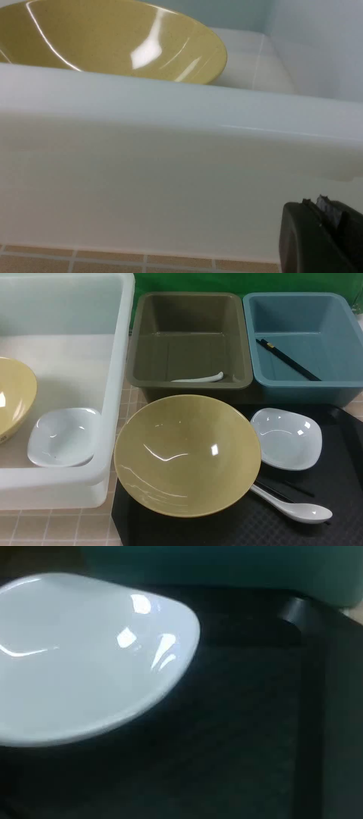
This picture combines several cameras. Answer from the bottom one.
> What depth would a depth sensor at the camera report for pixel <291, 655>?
Depth: 378mm.
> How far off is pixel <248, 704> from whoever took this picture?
Around 350mm.
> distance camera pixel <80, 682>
I'd say 366mm.
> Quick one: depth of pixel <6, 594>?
It's 386mm away.
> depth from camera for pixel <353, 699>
306mm.
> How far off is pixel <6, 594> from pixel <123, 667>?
I get 75mm.
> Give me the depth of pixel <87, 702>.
Roughly 354mm.
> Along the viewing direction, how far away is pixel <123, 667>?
Somewhere near 371mm.
